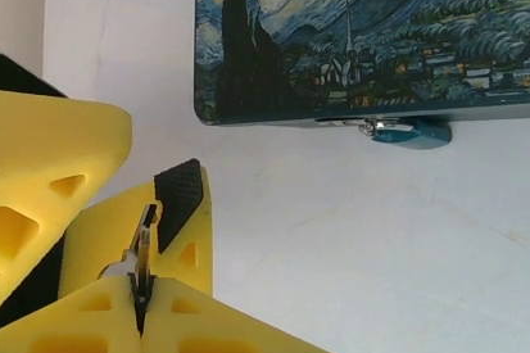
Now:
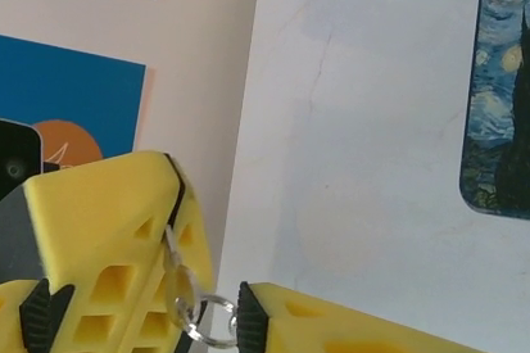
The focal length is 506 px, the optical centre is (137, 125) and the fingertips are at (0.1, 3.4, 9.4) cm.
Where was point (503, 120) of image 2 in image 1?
[217, 45]
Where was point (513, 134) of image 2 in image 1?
[223, 56]
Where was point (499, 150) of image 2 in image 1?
[216, 71]
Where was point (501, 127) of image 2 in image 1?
[216, 51]
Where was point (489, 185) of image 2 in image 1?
[212, 101]
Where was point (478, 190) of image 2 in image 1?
[205, 107]
